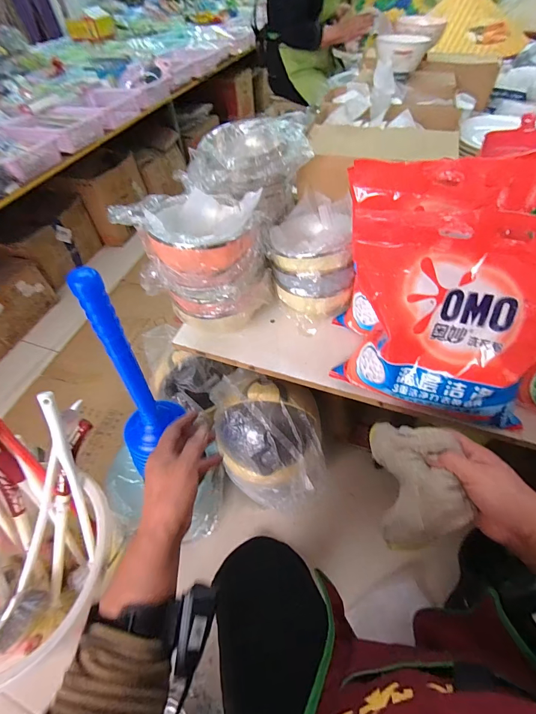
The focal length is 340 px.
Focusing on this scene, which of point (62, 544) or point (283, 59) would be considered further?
point (283, 59)

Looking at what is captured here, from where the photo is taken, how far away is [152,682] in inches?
11.37

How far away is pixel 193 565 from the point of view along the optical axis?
0.83 meters

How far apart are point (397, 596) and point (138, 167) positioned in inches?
76.96

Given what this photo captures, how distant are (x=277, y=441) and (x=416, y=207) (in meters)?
0.45

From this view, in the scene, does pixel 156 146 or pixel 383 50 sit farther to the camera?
pixel 156 146

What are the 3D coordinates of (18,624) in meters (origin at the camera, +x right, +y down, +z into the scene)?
(-0.444, 0.476, 0.605)

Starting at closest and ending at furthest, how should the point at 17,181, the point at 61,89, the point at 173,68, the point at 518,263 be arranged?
the point at 518,263 < the point at 17,181 < the point at 61,89 < the point at 173,68

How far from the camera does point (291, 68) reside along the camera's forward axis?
1.52 meters

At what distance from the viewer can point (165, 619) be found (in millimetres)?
313

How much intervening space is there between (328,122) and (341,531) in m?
0.91

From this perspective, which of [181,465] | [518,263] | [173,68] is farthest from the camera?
[173,68]

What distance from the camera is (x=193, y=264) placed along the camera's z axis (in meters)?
0.48

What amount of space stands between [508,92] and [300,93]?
99.3 centimetres

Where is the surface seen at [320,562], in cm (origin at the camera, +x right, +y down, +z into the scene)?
(12.6, 49.4, 81.7)

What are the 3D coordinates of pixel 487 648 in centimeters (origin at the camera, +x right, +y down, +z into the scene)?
(28.1, 37.3, 43.5)

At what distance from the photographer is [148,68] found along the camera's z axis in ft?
5.12

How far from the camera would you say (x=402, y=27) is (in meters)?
0.82

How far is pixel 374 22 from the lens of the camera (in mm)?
1322

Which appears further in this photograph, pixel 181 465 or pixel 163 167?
pixel 163 167

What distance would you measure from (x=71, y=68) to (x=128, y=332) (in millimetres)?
1605

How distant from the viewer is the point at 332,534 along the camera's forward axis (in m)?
0.84

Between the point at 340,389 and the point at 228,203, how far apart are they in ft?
1.19
